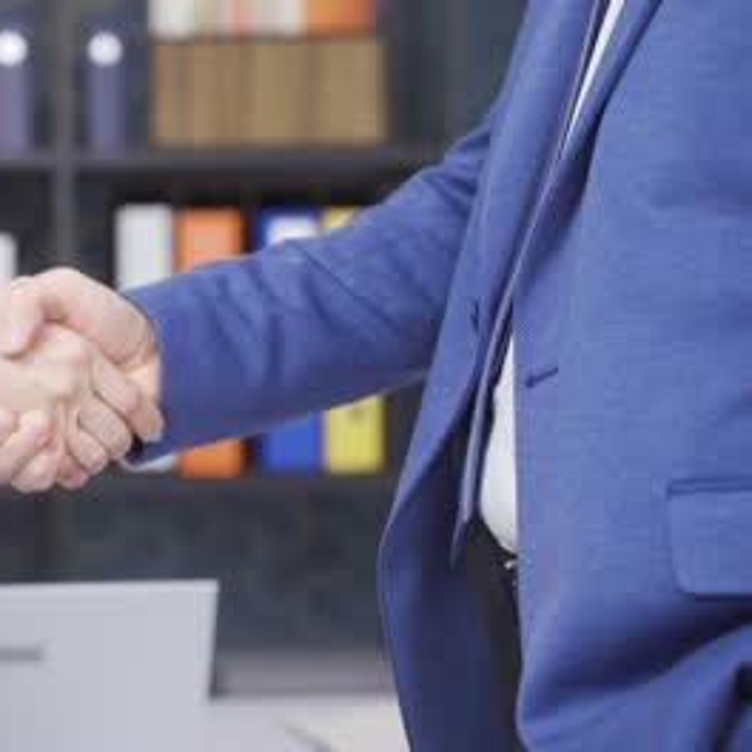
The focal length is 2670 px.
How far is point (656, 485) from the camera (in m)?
1.333
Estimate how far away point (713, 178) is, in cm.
135.6
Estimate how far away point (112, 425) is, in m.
1.756
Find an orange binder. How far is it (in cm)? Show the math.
Pixel: (197, 252)
Edges: (206, 209), (212, 477)
Size in pixels = √((212 - 206)² + (477 - 209)²) = 268 px
Real size ≈ 29.5 cm
Depth = focal length · real size / size in pixels = 2670 · 29.5 / 268 = 293.9 cm
